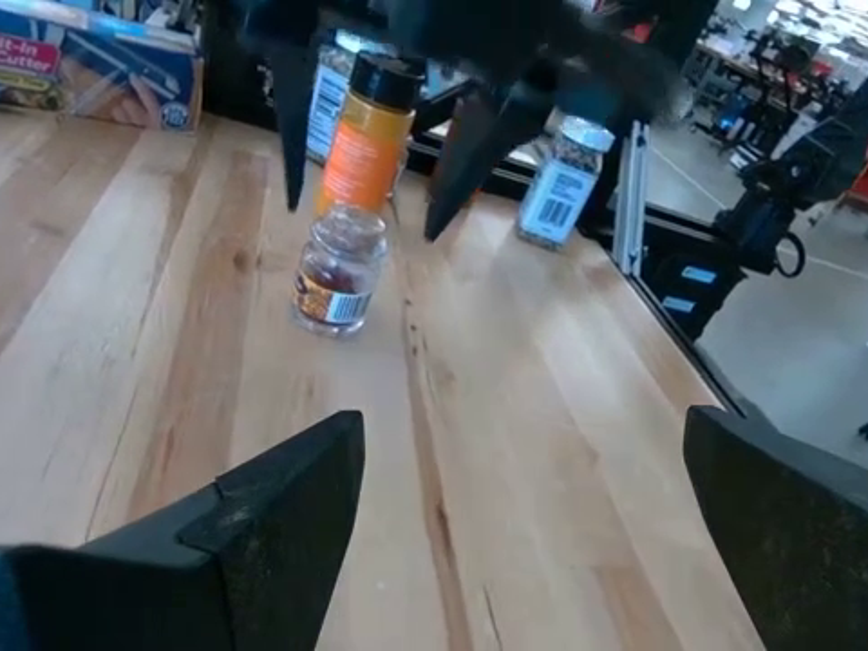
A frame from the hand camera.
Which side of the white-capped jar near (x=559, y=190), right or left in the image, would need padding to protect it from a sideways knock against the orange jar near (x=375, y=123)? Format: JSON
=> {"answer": "left"}
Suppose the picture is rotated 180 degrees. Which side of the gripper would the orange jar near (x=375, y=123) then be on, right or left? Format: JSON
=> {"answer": "right"}
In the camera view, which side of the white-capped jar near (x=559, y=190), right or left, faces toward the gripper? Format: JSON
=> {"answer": "left"}
